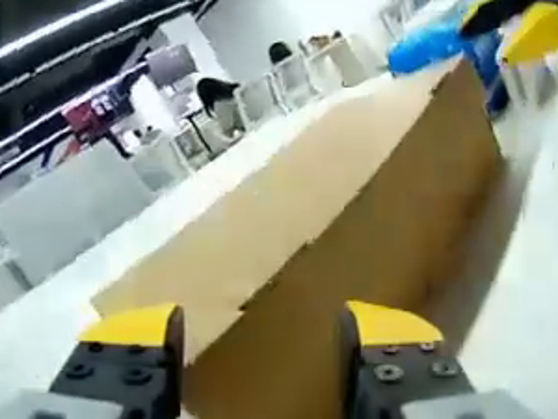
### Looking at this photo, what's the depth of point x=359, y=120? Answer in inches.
11.2 inches.

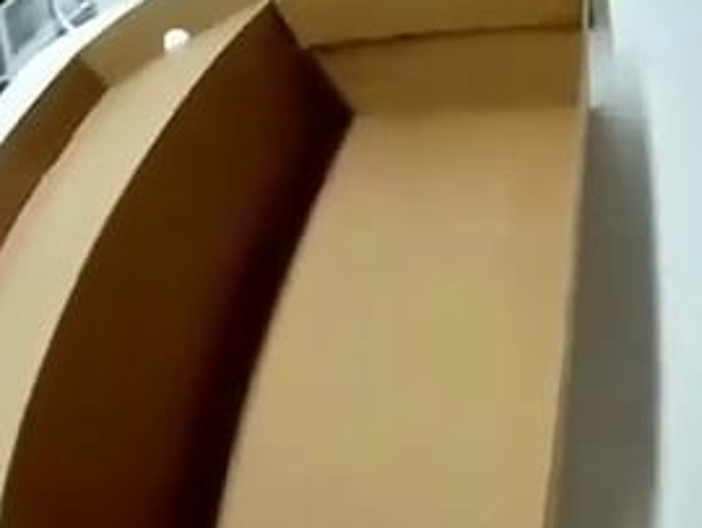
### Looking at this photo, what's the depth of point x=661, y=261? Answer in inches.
7.8 inches.

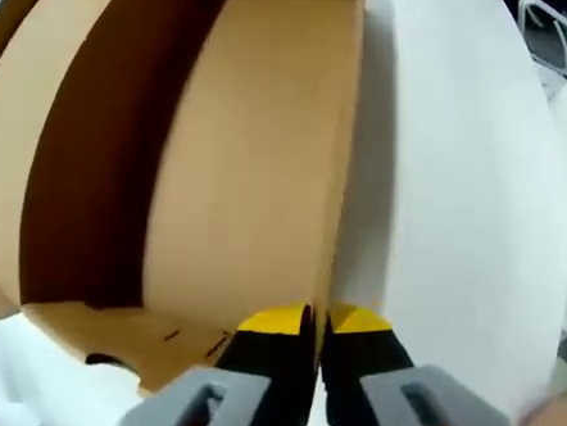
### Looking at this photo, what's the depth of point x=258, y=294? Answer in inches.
6.3 inches.

